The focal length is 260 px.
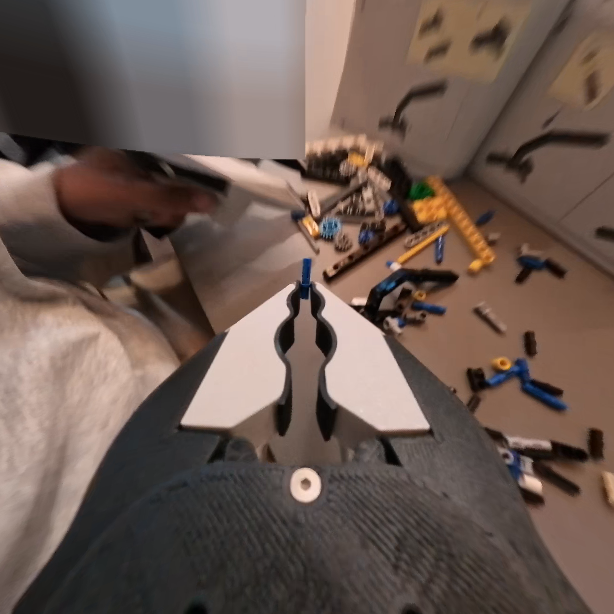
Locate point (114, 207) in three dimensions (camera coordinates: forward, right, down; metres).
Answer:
(0.193, -0.144, -0.074)

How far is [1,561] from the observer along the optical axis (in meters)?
0.10

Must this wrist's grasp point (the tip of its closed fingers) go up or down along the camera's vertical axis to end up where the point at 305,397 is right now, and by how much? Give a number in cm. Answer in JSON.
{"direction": "down", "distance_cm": 8.1}

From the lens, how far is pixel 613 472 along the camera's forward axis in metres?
0.15

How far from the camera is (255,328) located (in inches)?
3.82

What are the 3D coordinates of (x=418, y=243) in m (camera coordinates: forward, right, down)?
(0.225, 0.097, -0.055)

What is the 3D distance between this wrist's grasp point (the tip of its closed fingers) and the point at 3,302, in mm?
181

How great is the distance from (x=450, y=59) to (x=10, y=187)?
32.9 cm

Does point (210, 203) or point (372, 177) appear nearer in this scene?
point (210, 203)

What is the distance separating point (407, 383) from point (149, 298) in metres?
0.26

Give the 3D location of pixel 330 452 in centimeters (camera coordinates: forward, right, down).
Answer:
(17.3, 1.6, 9.7)

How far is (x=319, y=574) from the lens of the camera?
0.130ft

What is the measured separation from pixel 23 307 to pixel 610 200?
0.39 metres

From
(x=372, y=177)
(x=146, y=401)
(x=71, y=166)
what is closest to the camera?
(x=146, y=401)

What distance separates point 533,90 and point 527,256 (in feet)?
0.39

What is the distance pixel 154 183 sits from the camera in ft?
0.61

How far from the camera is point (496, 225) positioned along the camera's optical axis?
0.730ft

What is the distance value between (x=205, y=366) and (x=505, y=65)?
0.866ft

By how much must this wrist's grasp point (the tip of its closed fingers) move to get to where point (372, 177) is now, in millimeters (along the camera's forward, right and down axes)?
(105, 65, -115)

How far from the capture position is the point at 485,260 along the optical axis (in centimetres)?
20.4

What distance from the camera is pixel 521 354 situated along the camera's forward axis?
0.18m

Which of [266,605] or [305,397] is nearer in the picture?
[266,605]

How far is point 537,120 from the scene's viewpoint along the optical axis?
7.51 inches

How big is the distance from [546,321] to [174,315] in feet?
0.99

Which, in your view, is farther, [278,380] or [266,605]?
[278,380]

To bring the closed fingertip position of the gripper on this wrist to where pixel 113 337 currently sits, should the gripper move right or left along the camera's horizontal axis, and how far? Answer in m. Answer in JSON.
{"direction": "left", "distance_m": 0.139}

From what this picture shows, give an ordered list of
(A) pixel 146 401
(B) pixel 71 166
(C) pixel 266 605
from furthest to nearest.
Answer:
(B) pixel 71 166
(A) pixel 146 401
(C) pixel 266 605
